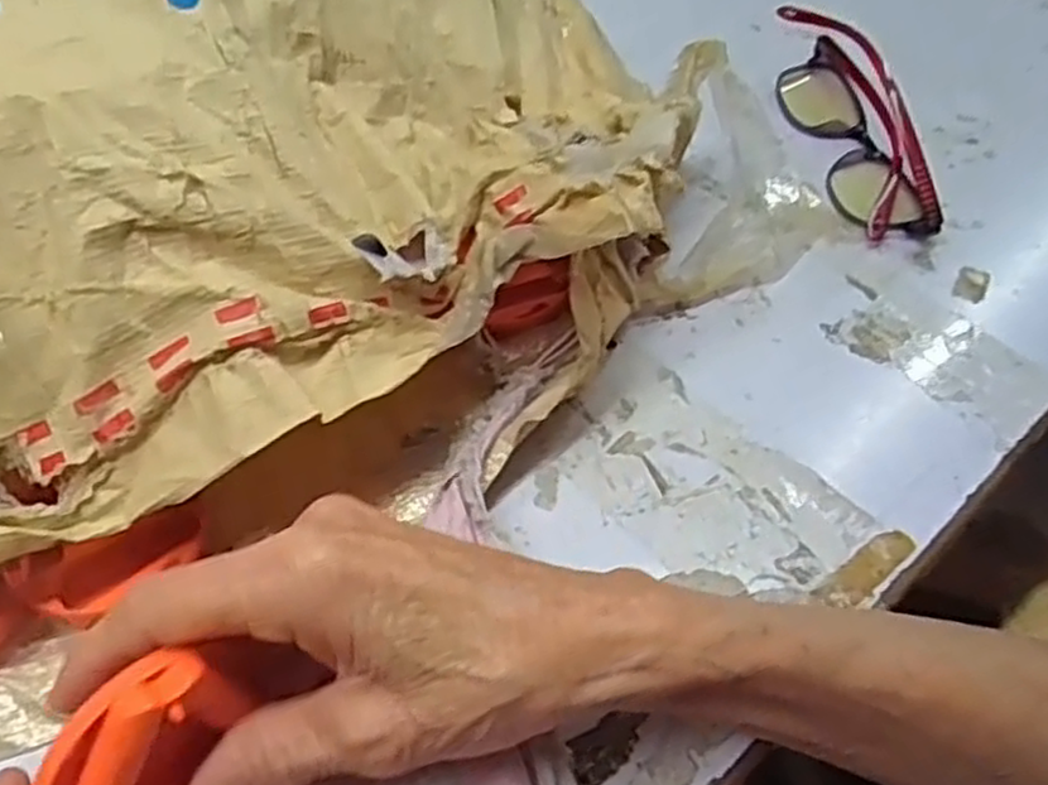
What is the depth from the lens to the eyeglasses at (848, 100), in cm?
42.2
